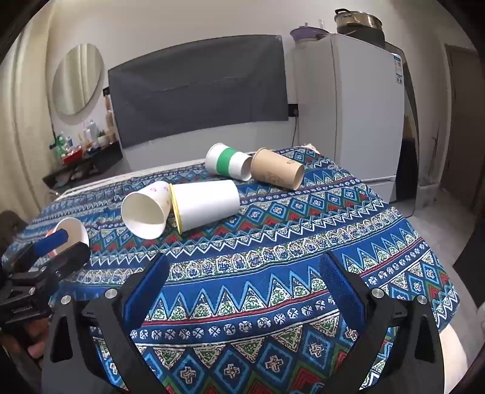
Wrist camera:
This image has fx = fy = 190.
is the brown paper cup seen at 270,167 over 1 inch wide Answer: yes
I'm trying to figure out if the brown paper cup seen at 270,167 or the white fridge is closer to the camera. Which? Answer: The brown paper cup is nearer the lens.
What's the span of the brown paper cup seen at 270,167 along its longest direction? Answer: Maybe 4.0 inches.
